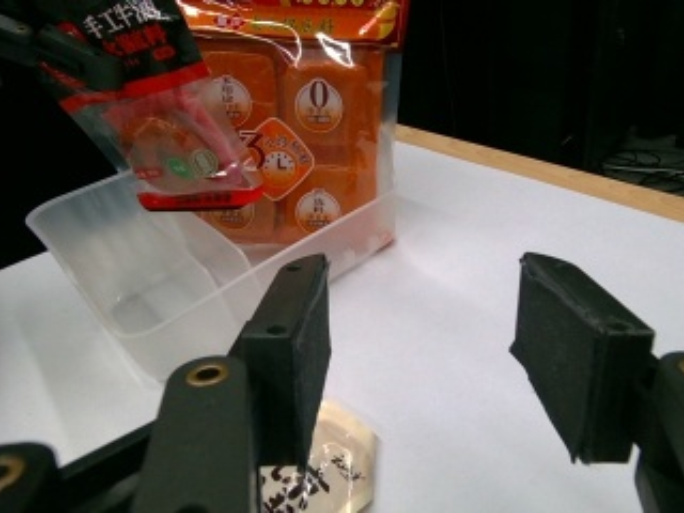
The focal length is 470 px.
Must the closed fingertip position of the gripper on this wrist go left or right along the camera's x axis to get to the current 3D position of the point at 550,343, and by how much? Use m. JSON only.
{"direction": "right", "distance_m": 0.020}

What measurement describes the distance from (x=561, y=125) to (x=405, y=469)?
61.10 inches

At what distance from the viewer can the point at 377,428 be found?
0.811 feet

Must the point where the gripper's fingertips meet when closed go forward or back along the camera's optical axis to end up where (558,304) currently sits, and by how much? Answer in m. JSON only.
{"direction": "back", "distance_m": 0.031}

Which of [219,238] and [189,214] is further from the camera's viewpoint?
[189,214]

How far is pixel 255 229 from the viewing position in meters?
0.376

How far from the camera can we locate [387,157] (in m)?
0.361

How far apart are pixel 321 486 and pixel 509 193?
31.2 cm

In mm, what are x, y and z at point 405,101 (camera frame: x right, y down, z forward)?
(208, -506, 1501)

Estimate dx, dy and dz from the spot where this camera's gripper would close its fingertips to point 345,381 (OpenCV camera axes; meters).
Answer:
(-0.017, 0.068, 0.166)

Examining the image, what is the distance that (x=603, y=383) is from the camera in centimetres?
6.8

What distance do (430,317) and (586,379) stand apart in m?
0.240

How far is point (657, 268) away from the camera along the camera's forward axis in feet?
0.993

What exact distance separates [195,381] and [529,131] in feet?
5.595

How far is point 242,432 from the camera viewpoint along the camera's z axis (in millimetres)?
57

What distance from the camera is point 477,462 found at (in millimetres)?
220

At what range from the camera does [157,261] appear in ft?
1.306

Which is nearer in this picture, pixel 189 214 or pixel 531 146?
pixel 189 214

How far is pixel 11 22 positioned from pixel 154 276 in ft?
0.652

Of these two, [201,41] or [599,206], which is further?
[599,206]

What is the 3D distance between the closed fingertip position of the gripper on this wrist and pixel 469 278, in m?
0.235

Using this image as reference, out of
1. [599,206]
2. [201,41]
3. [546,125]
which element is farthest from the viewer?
[546,125]

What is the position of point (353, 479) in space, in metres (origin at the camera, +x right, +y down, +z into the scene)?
(0.006, 0.104, 0.215)

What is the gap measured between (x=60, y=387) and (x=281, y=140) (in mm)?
225

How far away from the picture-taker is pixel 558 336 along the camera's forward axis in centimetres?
8.0

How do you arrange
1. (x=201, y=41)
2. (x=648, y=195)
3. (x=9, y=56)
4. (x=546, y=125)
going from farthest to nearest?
1. (x=546, y=125)
2. (x=648, y=195)
3. (x=201, y=41)
4. (x=9, y=56)

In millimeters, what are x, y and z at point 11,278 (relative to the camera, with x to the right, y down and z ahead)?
(-300, 20, 450)
